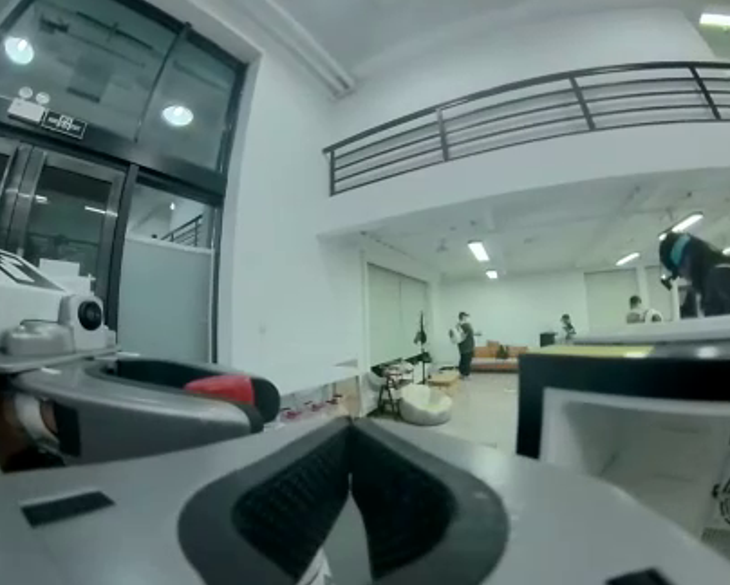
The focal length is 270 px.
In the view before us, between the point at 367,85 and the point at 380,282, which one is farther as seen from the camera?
the point at 380,282

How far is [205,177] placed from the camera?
229.8cm

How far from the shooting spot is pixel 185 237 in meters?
2.270

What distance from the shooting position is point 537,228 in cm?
330.6

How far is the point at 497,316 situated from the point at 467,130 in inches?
193.19

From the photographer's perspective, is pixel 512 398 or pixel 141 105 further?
pixel 512 398

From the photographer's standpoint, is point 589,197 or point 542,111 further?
point 589,197

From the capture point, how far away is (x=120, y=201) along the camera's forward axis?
5.484 ft

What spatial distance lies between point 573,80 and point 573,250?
3242 mm

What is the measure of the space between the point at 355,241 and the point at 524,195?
7.993ft

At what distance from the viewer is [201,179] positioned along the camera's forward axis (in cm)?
226.5

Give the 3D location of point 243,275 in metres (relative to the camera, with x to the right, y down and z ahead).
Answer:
(-1.140, -0.157, 2.405)

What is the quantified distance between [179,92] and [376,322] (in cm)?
429.2

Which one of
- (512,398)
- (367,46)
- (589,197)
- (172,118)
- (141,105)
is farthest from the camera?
(512,398)

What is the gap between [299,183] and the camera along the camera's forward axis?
10.198 feet

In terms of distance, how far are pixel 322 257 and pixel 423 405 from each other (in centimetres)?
260.9

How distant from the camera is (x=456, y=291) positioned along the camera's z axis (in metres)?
6.867

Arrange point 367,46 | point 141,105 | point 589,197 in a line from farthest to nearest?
1. point 367,46
2. point 589,197
3. point 141,105

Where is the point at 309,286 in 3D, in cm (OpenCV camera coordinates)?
(-65.4, -7.3, 318.5)

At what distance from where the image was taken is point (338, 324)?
3.613m

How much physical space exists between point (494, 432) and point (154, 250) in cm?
429.5

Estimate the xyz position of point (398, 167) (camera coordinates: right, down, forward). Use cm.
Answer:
(40.0, -147.7, 301.6)

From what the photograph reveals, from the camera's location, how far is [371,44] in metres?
2.914
